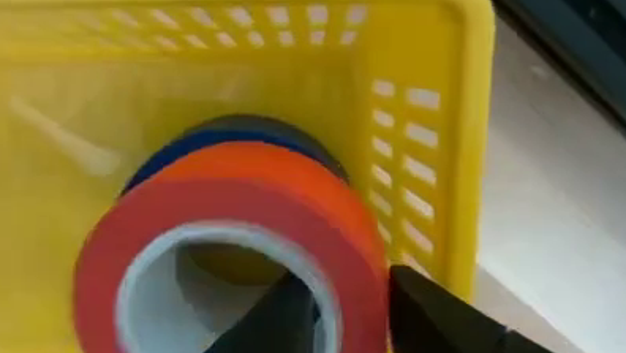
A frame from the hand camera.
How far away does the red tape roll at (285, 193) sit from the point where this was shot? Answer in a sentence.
The depth of the red tape roll at (285, 193) is 8.8 cm.
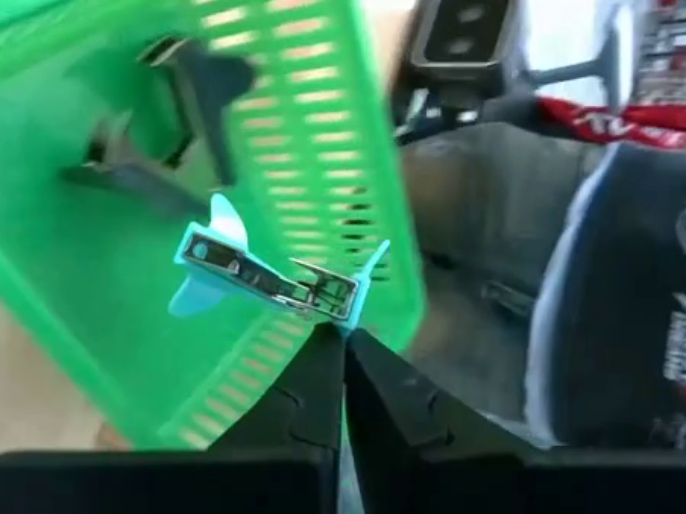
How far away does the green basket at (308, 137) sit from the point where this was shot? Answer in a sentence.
The depth of the green basket at (308, 137) is 16.5 cm.
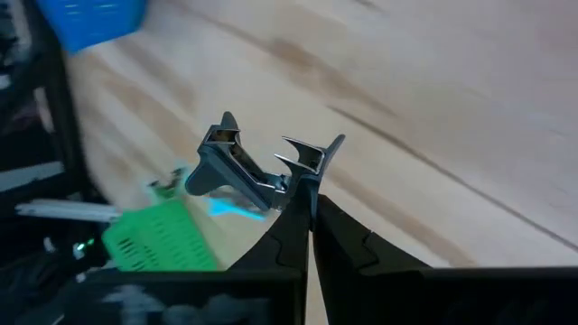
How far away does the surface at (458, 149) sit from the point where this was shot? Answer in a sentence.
The depth of the surface at (458, 149) is 13.6 cm.
